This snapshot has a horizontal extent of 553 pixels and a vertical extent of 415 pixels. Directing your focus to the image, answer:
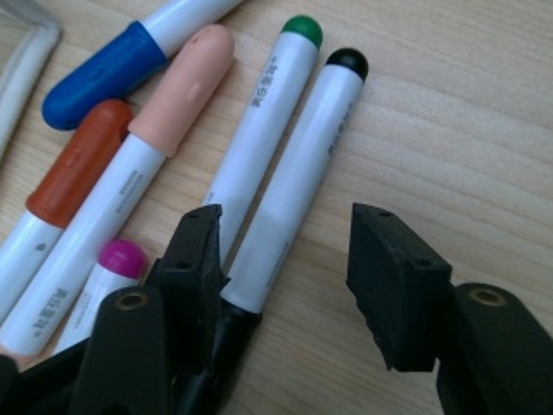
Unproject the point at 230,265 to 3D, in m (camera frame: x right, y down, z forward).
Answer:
(-0.016, 0.019, 0.126)

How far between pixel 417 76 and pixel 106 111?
0.107 m

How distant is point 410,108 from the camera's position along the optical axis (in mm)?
131

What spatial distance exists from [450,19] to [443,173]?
0.180ft

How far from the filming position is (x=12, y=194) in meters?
0.136

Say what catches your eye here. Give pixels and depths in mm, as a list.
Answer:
- black-tipped marker (303, 173): 117 mm

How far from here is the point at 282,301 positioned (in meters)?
0.127

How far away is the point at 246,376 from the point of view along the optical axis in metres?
0.125

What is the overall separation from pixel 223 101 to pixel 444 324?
10.1 centimetres

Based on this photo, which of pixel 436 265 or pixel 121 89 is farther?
pixel 121 89

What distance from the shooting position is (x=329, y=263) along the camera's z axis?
0.127m

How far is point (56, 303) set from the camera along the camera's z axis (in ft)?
0.388

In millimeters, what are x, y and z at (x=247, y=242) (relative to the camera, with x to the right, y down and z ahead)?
(-9, 11, 116)

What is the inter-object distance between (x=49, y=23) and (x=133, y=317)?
13.3cm

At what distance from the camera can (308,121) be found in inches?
4.68

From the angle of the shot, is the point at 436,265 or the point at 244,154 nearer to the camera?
the point at 436,265

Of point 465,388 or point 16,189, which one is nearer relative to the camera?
point 465,388

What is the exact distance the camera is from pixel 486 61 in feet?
0.432
